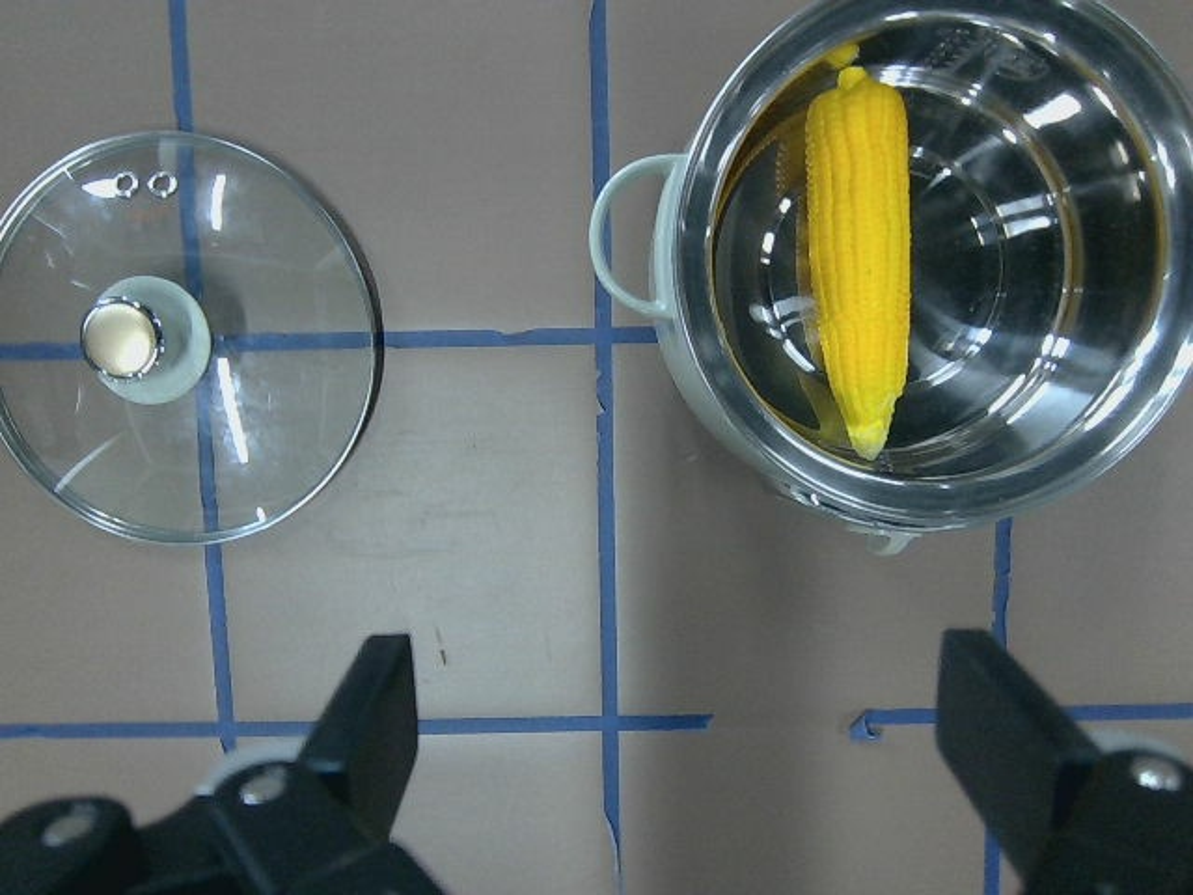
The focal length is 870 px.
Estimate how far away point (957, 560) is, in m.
0.523
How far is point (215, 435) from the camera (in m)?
0.518
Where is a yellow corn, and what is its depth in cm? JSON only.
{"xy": [860, 194], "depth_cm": 41.1}
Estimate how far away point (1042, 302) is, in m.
0.452
